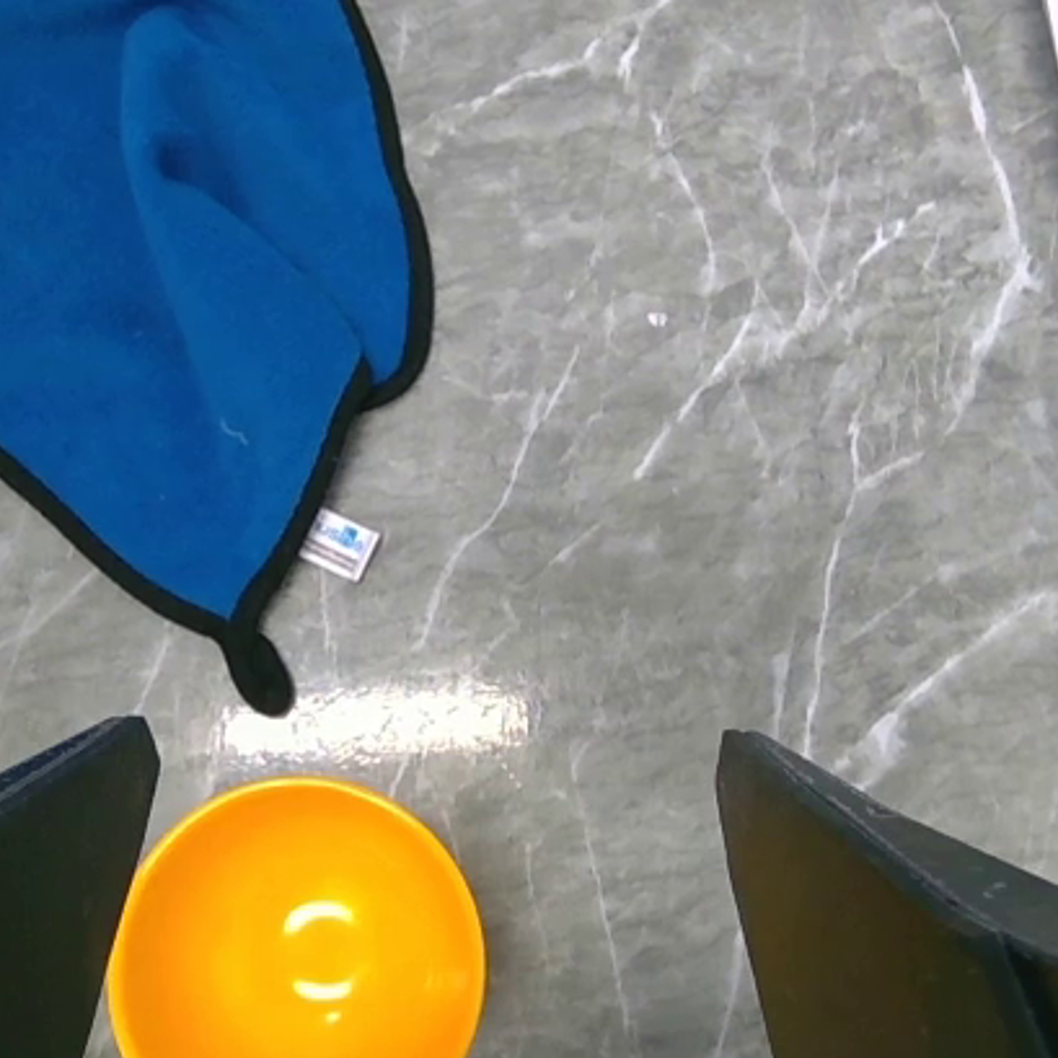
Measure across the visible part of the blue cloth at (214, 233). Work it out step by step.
Real size ≈ 23.3 cm
Opposite edges: (5, 481), (373, 47)
Size in the image = √((373 - 5)² + (481 - 47)²) = 569 px
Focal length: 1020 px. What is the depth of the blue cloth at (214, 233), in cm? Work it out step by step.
Distance from the camera = focal length · real size / size in the image = 1020 · 23.3 / 569 = 41.8 cm
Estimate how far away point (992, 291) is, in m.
0.395
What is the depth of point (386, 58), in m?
0.425
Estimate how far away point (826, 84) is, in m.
0.416
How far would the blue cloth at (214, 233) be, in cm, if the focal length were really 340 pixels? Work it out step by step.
Distance from the camera = focal length · real size / size in the image = 340 · 23.3 / 569 = 13.9 cm
